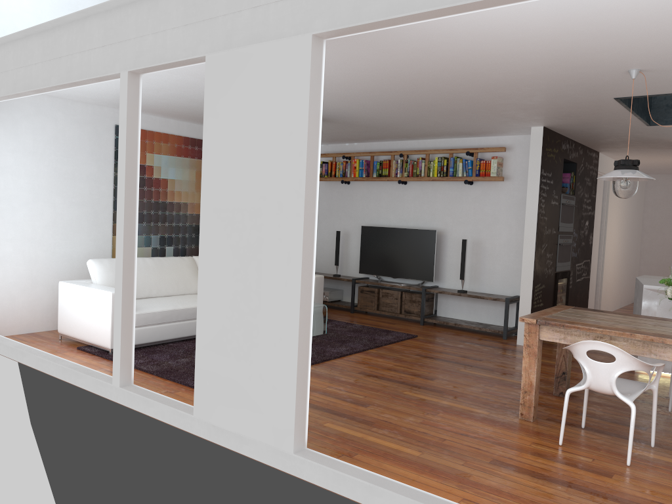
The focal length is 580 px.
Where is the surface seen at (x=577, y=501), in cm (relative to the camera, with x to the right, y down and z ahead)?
(122, 126, 294)

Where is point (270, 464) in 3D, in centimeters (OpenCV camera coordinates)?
(-36, 117, 318)

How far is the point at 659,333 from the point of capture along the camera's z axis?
3.74m

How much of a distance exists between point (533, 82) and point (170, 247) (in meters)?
4.85

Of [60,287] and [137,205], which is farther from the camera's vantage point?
[60,287]

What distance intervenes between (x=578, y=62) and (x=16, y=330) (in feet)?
19.0

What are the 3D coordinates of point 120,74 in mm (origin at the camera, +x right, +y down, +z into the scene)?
(-1419, -1169, 3832)

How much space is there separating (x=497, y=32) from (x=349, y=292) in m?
5.86

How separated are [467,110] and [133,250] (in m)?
3.59

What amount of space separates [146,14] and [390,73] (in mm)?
1807

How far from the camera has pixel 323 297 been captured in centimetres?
874

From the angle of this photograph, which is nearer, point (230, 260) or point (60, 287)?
point (230, 260)

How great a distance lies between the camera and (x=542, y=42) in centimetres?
357

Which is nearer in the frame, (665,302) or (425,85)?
(425,85)

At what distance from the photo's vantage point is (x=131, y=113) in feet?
12.5

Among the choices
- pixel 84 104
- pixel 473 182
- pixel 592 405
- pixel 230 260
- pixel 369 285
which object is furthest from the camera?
pixel 369 285

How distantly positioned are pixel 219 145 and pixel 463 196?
506 cm

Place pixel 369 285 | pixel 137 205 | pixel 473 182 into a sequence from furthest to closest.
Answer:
pixel 369 285 → pixel 473 182 → pixel 137 205

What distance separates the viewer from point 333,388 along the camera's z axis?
468 cm

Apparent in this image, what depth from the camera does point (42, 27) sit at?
4559mm

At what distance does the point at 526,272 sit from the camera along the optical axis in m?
6.69

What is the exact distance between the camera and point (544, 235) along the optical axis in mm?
6820

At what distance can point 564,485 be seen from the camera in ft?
10.2
